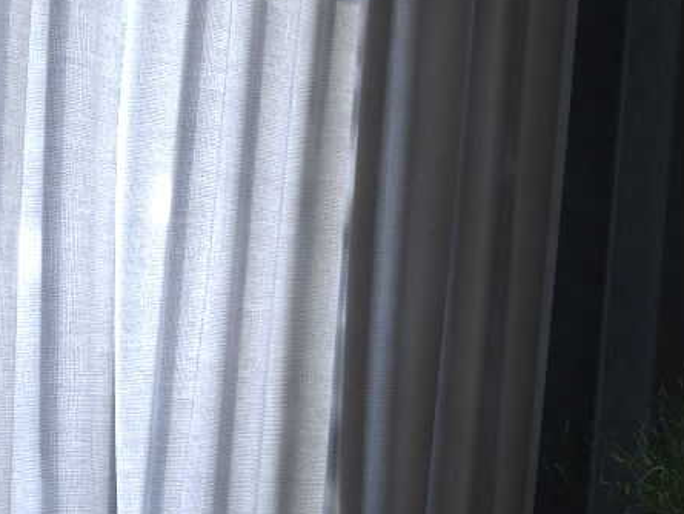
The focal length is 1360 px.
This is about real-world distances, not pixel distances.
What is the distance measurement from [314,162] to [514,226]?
17.5 inches

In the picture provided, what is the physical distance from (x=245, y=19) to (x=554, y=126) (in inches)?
26.7

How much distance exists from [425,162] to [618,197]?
23.8 inches

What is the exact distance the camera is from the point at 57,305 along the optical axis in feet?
7.64

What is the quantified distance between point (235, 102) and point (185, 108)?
4.8 inches

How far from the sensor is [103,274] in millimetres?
2412

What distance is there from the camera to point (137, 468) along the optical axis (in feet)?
8.06

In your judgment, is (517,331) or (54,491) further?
(517,331)

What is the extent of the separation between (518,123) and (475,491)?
0.74 metres

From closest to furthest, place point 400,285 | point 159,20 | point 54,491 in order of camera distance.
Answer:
1. point 54,491
2. point 159,20
3. point 400,285

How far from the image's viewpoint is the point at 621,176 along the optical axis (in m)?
3.06

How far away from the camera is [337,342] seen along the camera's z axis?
2.62 metres

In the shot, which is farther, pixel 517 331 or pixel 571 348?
pixel 571 348

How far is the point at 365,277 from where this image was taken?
8.50 ft

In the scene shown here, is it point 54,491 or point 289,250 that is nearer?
point 54,491

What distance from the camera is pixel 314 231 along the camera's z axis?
2561 mm

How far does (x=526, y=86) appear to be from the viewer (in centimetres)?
275

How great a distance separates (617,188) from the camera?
3.07 m

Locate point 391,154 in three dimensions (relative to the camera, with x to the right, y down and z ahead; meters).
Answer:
(0.09, -0.20, 2.63)

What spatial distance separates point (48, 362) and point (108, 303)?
162 mm

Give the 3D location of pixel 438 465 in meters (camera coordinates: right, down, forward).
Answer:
(0.19, 0.41, 2.69)

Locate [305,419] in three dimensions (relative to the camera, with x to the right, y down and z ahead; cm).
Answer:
(-7, 30, 255)

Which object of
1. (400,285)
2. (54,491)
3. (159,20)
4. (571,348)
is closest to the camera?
(54,491)
